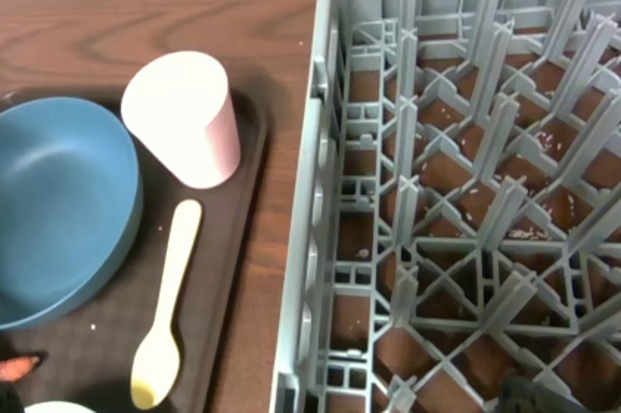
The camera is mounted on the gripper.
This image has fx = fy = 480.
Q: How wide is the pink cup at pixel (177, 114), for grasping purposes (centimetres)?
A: It measures about 7.1 centimetres.
